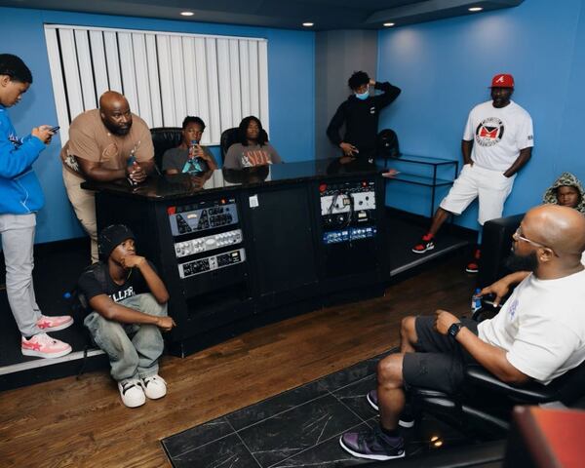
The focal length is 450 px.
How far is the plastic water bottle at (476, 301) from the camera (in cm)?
239.6
